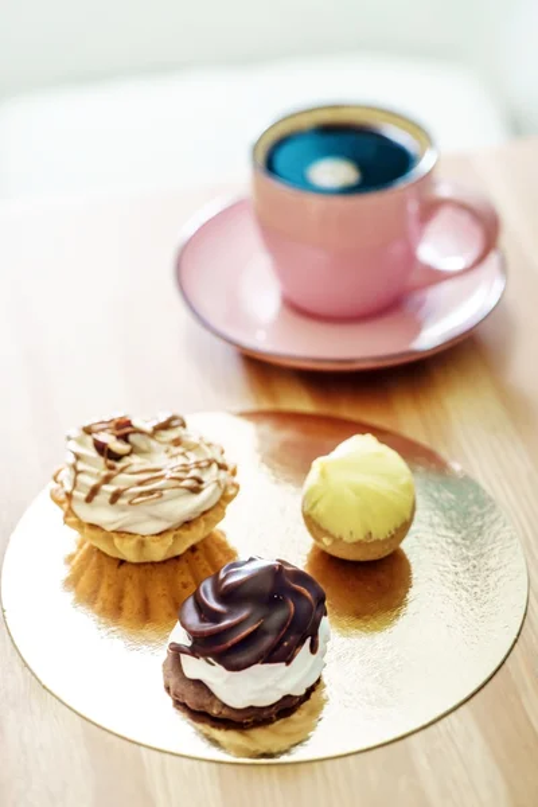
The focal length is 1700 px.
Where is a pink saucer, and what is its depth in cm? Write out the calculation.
Location: (315, 342)
Opposite edges: (178, 280), (479, 323)
Size in pixels = sqrt((479 - 178)**2 + (323 - 280)**2) = 304 px
Actual size ~ 13.2 cm
Depth = focal length * actual size / size in pixels = 1700 * 13.2 / 304 = 73.8 cm
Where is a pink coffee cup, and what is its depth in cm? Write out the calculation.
Location: (358, 225)
Opposite edges: (258, 219), (498, 227)
Size in pixels = sqrt((498 - 258)**2 + (227 - 219)**2) = 240 px
Actual size ~ 10.0 cm
Depth = focal length * actual size / size in pixels = 1700 * 10.0 / 240 = 70.8 cm
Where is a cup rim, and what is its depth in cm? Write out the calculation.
Location: (381, 127)
Opposite edges: (250, 152), (436, 148)
Size in pixels = sqrt((436 - 250)**2 + (152 - 148)**2) = 186 px
Actual size ~ 7.8 cm
Depth = focal length * actual size / size in pixels = 1700 * 7.8 / 186 = 71.3 cm
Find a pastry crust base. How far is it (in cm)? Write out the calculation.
Location: (147, 542)
Opposite edges: (69, 526), (215, 526)
Size in pixels = 215 - 69 = 146 px
Actual size ~ 5.3 cm
Depth = focal length * actual size / size in pixels = 1700 * 5.3 / 146 = 61.7 cm
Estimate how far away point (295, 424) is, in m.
0.69
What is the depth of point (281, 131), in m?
0.73
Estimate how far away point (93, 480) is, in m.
0.62
